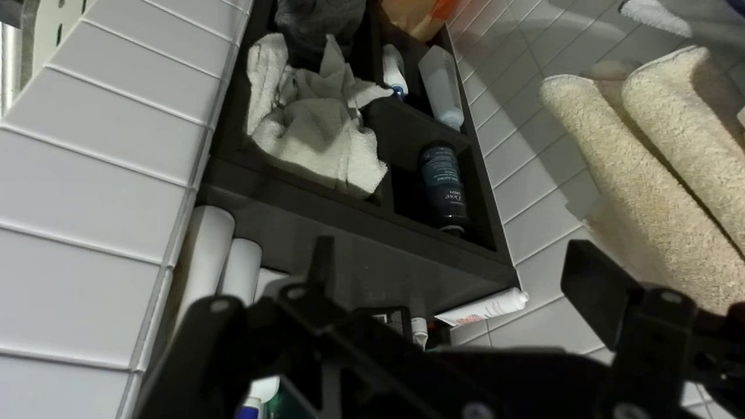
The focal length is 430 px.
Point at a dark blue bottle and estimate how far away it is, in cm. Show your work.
Position in the image: (442, 183)
Endpoints: (423, 195), (463, 187)
Apparent size = sqrt((463 - 423)**2 + (195 - 187)**2) = 41 px
True size ~ 6.9 cm
Depth = focal length * true size / apparent size = 430 * 6.9 / 41 = 72.4 cm
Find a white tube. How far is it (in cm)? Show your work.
Position in the image: (482, 307)
Endpoints: (445, 322), (528, 295)
Apparent size = sqrt((528 - 445)**2 + (322 - 295)**2) = 87 px
True size ~ 12.9 cm
Depth = focal length * true size / apparent size = 430 * 12.9 / 87 = 63.8 cm
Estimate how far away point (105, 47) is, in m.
0.390
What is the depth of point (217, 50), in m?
0.472
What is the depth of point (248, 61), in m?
0.529
